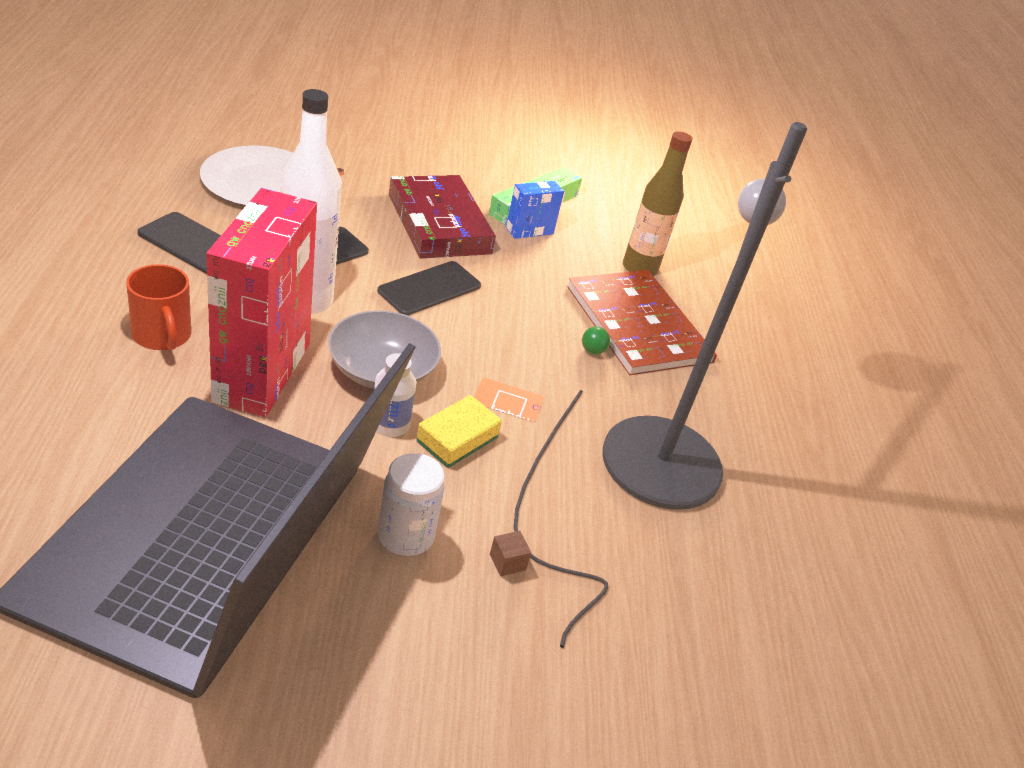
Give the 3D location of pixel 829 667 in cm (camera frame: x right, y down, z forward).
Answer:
(33.9, 30.3, 102.3)

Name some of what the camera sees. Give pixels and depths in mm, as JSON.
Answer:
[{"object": "ball", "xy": [595, 340], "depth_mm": 1325}, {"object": "book", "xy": [639, 321], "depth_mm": 1405}]

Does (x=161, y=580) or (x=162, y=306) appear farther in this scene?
(x=162, y=306)

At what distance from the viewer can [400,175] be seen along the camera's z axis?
1623mm

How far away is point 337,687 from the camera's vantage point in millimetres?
903

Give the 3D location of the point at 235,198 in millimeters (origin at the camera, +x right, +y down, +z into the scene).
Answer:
(-421, -282, 1458)

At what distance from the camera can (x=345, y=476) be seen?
40.07 inches

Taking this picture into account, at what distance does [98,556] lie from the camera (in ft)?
3.112

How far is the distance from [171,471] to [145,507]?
55 mm

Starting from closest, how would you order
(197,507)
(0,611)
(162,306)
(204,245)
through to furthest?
(0,611) → (197,507) → (162,306) → (204,245)

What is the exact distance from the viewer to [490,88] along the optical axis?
1942 millimetres

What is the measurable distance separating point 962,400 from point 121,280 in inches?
47.94

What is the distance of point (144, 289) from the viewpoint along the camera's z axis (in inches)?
47.60

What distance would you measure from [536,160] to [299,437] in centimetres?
83.1

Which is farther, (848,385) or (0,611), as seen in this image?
(848,385)

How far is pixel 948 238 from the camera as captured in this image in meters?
1.814

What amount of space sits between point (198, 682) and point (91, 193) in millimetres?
868

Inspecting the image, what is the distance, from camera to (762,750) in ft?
3.066
